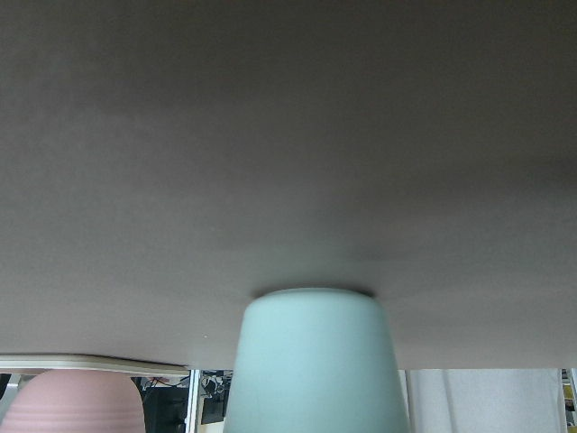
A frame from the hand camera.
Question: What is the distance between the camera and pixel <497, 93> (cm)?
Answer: Depth: 5.4 cm.

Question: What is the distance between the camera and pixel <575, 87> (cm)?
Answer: Depth: 5.3 cm.

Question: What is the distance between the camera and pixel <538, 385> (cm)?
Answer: Depth: 119.0 cm.

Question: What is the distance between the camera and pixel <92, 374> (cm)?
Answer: Depth: 59.1 cm.

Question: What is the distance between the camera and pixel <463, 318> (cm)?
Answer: Depth: 22.7 cm.

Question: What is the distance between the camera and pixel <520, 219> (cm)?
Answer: Depth: 9.4 cm.

